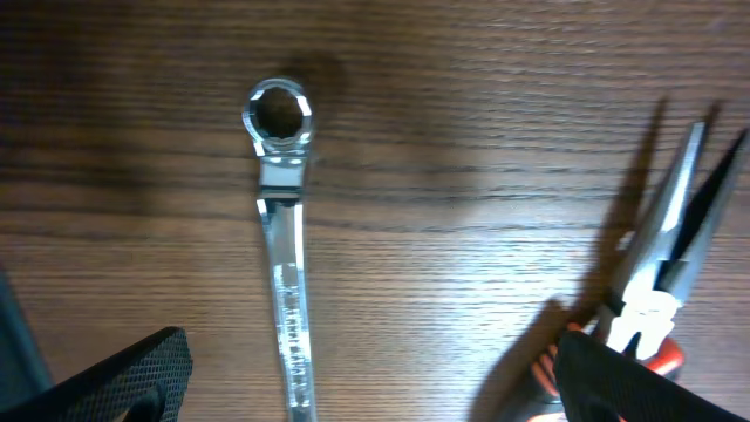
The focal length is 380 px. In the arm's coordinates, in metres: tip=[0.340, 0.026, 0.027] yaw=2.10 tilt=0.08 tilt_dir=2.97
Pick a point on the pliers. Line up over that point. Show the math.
Pliers: at (658, 271)
Spot straight below the gripper: (366, 271)
Offset right in the image: about 0.091 m
Offset up in the image: about 0.006 m
Image right, in the arm's axes = (cos(yaw), sin(yaw)) = (cos(2.10), sin(2.10)) = (-0.505, 0.863)
Image up, in the arm's axes = (-sin(yaw), cos(yaw)) = (-0.863, -0.505)
Move = offset right * image right + offset up * image up = 0.091 * (-0.505, 0.863) + 0.006 * (-0.863, -0.505) = (-0.051, 0.076) m
New position = tip + move = (0.340, 0.026) + (-0.051, 0.076) = (0.289, 0.102) m
Distance to move = sqrt((-0.051)^2 + 0.076^2) = 0.092 m
Lined up to begin with (within 0.02 m)? 0.092 >= 0.02, so no
